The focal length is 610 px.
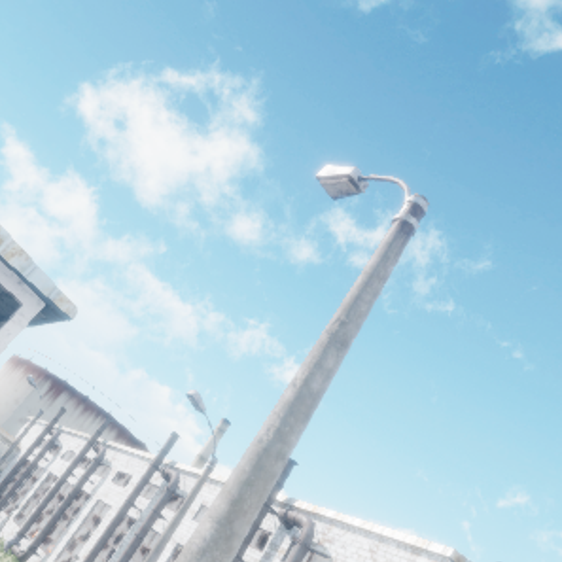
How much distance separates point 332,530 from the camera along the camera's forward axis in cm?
2857

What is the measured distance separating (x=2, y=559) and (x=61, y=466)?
14.9m

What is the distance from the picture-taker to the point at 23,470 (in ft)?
212

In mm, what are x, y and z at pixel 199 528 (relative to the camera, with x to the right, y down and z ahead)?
(-664, 1969, 4842)

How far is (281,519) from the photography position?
29864 millimetres

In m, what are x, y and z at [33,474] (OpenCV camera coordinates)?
(-25.25, 19.49, 60.47)

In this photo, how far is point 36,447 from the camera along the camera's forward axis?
6520cm

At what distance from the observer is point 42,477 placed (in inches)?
2260

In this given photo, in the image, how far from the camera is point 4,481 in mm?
60459

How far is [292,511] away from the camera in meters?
29.4

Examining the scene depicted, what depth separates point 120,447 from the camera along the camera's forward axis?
49944 millimetres

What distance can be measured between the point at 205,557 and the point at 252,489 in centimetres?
62

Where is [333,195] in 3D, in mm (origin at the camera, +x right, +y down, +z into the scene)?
(762, -1281, 9095)

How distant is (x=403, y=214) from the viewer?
6.57 metres
